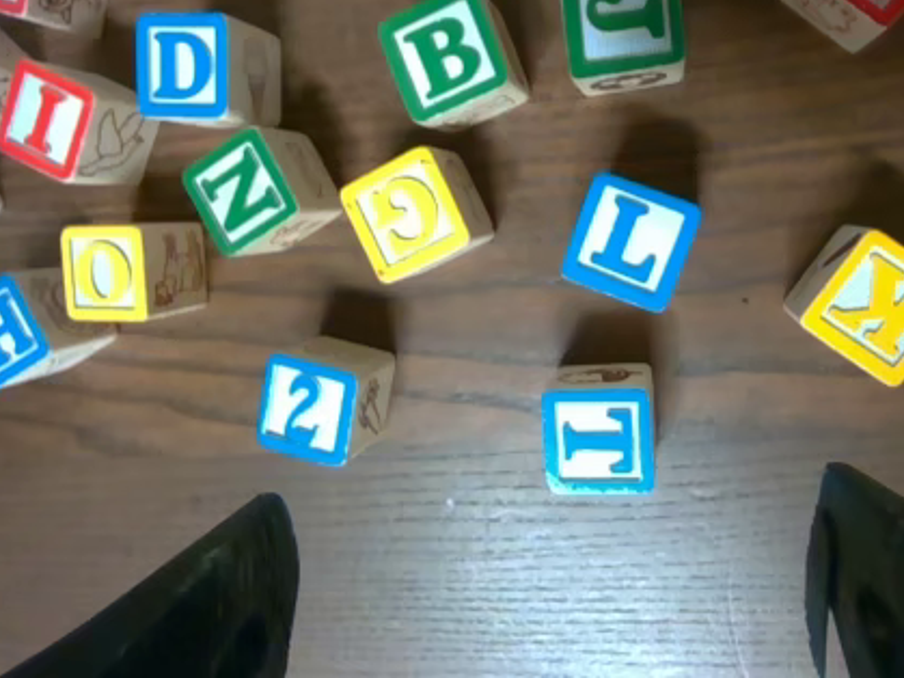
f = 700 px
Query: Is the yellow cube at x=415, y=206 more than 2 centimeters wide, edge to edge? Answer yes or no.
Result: yes
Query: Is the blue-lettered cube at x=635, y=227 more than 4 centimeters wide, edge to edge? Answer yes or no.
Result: no
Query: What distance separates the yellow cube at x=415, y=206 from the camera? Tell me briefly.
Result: The camera is 19.5 centimeters from the yellow cube at x=415, y=206.
